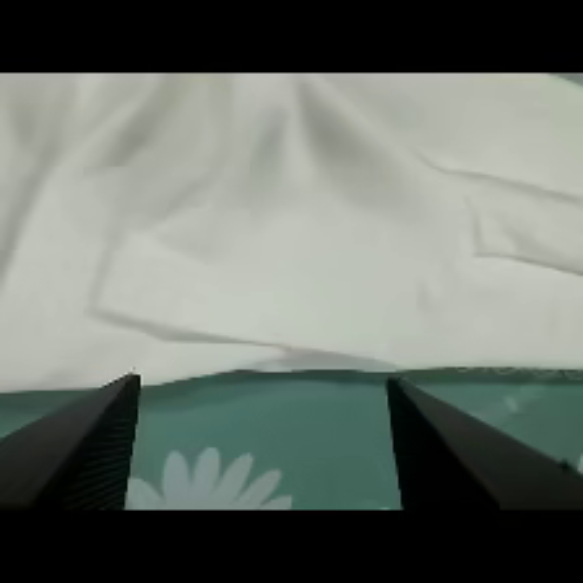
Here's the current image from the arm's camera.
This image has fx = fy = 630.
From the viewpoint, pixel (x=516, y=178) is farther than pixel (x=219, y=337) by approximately 3 inches.
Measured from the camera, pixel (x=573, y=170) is 16 inches away.
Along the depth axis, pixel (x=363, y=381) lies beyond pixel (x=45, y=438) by 11 inches.
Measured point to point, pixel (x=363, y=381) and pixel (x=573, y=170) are 8 inches apart.
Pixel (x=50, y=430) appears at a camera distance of 3 inches.
